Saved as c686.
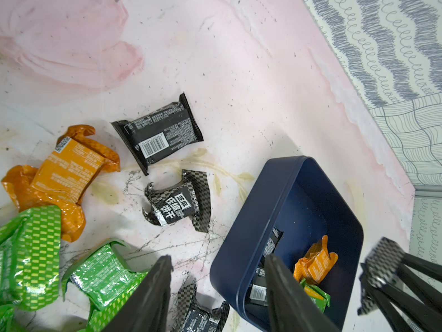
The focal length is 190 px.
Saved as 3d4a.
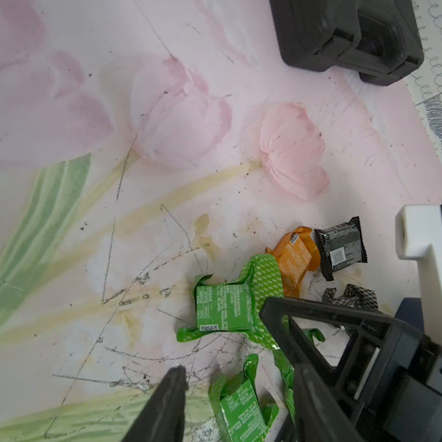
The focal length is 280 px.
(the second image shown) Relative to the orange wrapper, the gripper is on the left.
